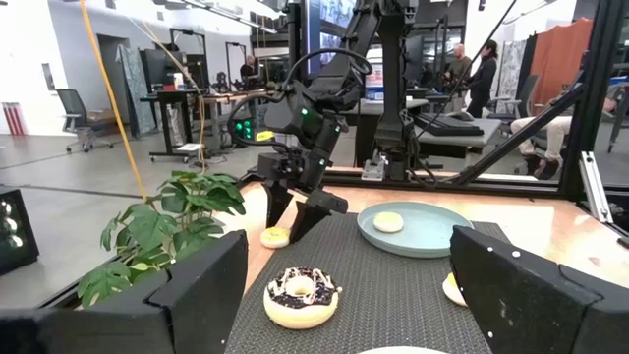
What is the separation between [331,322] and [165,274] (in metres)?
0.31

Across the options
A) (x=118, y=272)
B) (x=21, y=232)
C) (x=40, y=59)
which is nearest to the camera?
(x=118, y=272)

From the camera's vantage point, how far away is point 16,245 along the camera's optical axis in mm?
1960

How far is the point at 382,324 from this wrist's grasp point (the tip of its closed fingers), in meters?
0.27

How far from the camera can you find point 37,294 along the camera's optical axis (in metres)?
1.68

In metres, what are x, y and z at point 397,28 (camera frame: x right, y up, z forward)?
(0.156, 0.297, 0.616)

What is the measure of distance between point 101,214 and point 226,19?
365.6 centimetres

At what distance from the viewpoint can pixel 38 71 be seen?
475.0cm

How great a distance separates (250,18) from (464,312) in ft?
17.80

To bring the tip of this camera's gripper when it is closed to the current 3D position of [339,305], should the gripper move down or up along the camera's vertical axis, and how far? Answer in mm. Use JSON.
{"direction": "down", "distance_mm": 126}

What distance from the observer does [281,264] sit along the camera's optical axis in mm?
454

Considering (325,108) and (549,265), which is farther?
(325,108)

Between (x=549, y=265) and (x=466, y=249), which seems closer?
(x=549, y=265)

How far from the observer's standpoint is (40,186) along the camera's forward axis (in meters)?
3.37

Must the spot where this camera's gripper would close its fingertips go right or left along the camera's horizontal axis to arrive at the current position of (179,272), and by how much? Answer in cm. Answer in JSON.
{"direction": "left", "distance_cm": 4.2}

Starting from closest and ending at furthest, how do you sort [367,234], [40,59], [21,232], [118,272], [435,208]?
[118,272] → [367,234] → [435,208] → [21,232] → [40,59]

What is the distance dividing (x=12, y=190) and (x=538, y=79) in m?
4.80

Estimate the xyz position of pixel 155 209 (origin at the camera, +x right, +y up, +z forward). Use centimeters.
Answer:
(-19.4, -3.5, 38.0)

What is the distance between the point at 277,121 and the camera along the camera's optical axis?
0.45 meters

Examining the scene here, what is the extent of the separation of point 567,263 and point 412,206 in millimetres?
249

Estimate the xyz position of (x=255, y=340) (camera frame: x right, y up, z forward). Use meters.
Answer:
(-0.063, -0.162, 0.320)

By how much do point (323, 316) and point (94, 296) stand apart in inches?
9.20

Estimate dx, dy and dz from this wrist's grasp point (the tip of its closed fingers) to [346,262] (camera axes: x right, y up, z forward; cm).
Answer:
(3.2, -9.8, 34.8)

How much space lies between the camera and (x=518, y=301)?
0.242 ft

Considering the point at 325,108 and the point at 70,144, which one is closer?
the point at 325,108

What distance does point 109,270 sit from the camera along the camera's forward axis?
1.085 ft

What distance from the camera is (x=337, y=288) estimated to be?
1.195 ft
